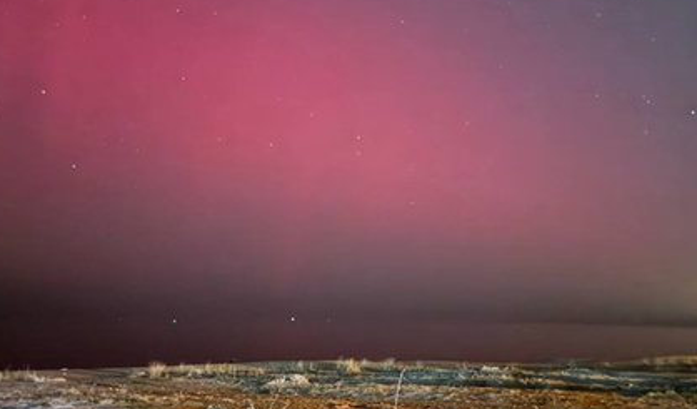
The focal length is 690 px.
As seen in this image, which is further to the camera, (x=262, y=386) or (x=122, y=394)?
(x=262, y=386)

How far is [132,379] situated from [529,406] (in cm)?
903

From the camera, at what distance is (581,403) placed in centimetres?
1269

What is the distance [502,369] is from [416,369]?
240 centimetres

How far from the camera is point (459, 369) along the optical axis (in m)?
19.3

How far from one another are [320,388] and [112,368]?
8.00 m

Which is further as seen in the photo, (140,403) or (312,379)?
(312,379)

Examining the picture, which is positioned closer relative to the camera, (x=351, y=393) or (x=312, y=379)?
(x=351, y=393)

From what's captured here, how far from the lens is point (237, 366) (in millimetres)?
19874

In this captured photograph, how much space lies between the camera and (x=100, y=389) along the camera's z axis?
13.3 metres

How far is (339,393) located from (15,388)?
6.25 metres

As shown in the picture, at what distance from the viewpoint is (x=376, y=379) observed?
16.6 m

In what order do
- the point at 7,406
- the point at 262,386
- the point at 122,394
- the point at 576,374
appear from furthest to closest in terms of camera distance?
the point at 576,374
the point at 262,386
the point at 122,394
the point at 7,406

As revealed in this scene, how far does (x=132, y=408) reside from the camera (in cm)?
1092

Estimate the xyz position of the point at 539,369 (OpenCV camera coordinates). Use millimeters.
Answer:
(5426, 4712, 19602)

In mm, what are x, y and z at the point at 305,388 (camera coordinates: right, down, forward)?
(-918, 3952, 14714)

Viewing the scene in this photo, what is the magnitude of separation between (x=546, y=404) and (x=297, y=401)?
4.48m

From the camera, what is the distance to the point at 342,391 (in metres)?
14.1

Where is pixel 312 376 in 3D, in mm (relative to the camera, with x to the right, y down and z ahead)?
(-915, 4372, 17384)

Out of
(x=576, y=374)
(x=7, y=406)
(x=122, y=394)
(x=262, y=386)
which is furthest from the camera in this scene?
(x=576, y=374)

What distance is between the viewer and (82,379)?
15.5 metres

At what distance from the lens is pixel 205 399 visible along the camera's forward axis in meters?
12.3

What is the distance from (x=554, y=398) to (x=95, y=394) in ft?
28.4
